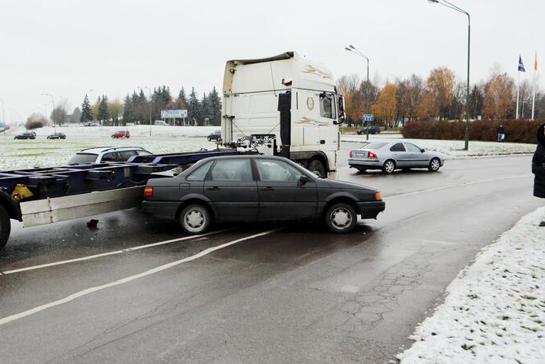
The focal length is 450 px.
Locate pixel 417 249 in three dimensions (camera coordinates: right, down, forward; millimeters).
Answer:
(2288, 1064, 7151)

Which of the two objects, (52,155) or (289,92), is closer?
(289,92)

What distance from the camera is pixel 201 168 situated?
8.19 metres

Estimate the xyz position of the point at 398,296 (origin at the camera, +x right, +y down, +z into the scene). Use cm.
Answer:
(140, 128, 506)

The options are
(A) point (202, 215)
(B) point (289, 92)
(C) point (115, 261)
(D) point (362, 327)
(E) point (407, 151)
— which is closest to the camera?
(D) point (362, 327)

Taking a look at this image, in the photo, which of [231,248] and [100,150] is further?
[100,150]

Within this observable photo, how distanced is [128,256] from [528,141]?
48200mm

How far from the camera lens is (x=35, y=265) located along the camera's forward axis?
20.6 feet

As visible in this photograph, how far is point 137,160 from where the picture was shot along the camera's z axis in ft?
34.3

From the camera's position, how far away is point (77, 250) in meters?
7.12

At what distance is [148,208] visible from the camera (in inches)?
315

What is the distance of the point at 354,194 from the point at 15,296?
5430 millimetres

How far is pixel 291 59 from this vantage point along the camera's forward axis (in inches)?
479

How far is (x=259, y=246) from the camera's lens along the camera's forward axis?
731cm

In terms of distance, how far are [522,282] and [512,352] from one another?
191 centimetres

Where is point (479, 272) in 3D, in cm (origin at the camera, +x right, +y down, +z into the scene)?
(263, 115, 577)

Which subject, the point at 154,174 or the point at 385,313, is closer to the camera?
the point at 385,313

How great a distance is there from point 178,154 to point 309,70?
4.40 m

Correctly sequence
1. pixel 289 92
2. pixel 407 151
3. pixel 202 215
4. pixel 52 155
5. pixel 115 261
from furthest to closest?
pixel 52 155 > pixel 407 151 > pixel 289 92 > pixel 202 215 > pixel 115 261

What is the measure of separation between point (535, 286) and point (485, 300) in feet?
2.76

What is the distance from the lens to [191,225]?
8.05m

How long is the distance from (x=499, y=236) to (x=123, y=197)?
6.79m

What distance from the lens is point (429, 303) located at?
15.9 ft
